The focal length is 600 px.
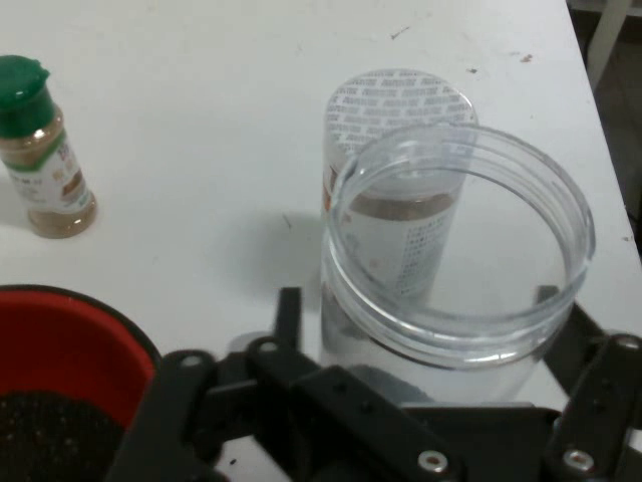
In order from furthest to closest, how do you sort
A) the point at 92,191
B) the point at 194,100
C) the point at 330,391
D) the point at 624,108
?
the point at 624,108 → the point at 194,100 → the point at 92,191 → the point at 330,391

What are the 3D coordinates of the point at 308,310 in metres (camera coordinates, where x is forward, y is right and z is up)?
(0.332, -0.007, -0.039)

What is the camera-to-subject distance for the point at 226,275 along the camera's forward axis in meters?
0.345

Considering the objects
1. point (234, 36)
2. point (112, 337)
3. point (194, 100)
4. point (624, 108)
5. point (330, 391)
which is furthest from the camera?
point (624, 108)

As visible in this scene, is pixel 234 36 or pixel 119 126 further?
pixel 234 36

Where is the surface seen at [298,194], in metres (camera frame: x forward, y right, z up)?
(0.384, -0.015, 0.029)

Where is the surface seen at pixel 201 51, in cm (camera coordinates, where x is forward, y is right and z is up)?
(47.2, -9.3, 14.6)

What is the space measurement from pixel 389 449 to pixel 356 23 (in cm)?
45.6

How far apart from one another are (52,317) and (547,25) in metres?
0.442

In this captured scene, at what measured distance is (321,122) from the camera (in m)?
0.427

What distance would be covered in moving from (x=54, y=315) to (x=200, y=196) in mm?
136

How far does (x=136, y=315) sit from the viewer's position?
329 mm

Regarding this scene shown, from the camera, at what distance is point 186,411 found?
0.381 feet

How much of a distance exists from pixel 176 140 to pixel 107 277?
115 millimetres

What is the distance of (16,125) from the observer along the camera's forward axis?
0.293 metres

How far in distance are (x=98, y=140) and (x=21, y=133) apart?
0.113 meters

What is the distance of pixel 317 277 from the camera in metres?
0.345

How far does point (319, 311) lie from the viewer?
0.331 m

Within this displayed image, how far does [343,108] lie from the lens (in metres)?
0.253

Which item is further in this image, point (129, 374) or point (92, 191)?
point (92, 191)

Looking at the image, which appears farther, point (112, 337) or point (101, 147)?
point (101, 147)

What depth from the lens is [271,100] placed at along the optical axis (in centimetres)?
43.9

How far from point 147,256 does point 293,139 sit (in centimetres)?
13.0
